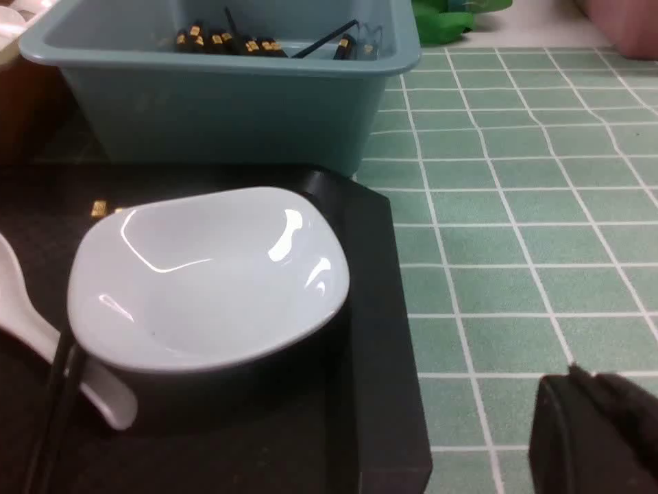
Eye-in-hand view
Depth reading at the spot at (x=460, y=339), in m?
0.310 meters

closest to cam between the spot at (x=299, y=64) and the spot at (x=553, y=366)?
The spot at (x=553, y=366)

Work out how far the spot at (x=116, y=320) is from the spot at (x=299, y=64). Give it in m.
0.164 meters

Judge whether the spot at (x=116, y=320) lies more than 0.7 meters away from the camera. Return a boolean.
False

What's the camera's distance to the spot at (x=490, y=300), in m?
0.333 meters

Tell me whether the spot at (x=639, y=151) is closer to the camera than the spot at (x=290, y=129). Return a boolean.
False

